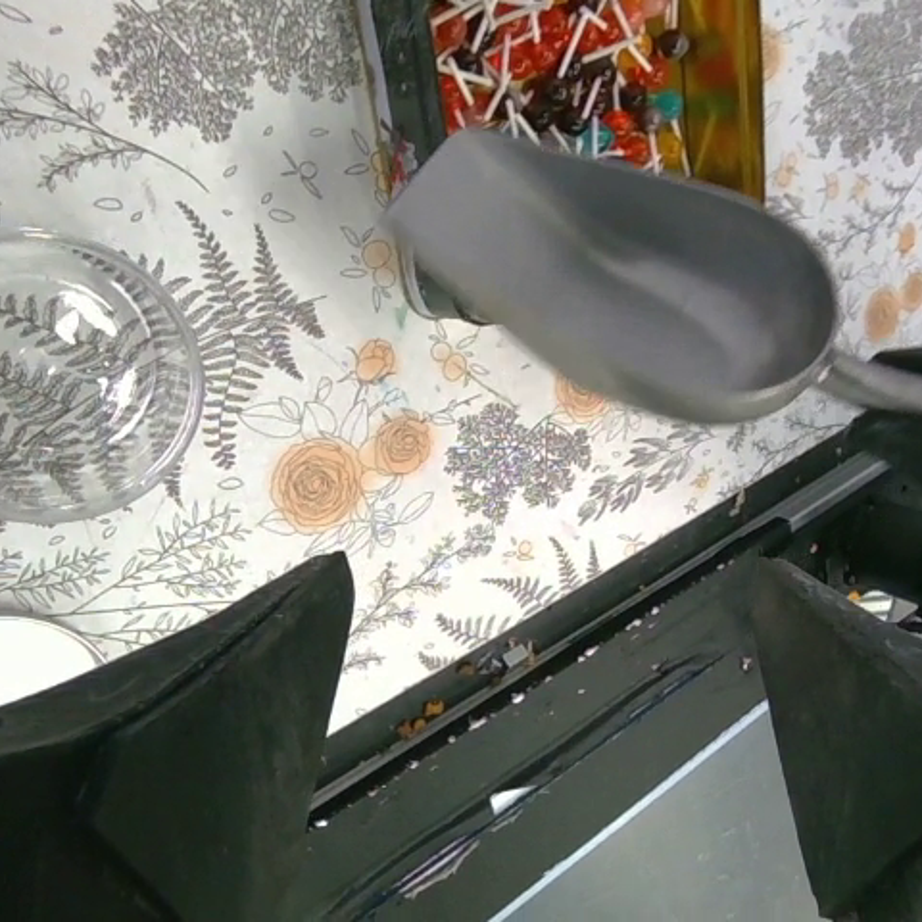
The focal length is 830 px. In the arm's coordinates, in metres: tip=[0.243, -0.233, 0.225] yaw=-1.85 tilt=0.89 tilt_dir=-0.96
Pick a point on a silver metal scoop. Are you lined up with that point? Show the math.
Silver metal scoop: at (655, 287)
Spot straight below the gripper: (210, 416)
Error right in the picture ≈ 0.110 m
Error up in the picture ≈ 0.049 m
Picture right, in the arm's axes = (cos(yaw), sin(yaw)) = (cos(-1.85), sin(-1.85)) = (-0.276, -0.961)
Picture up, in the arm's axes = (-sin(yaw), cos(yaw)) = (0.961, -0.276)
Move = error right * picture right + error up * picture up = 0.110 * (-0.276, -0.961) + 0.049 * (0.961, -0.276) = (0.017, -0.119) m
Goal = tip + move = (0.243, -0.233) + (0.017, -0.119) = (0.260, -0.352) m
Length of the move = sqrt(0.017^2 + (-0.119)^2) = 0.120 m
Lined up (within 0.02 m)? 0.120 >= 0.02, so no
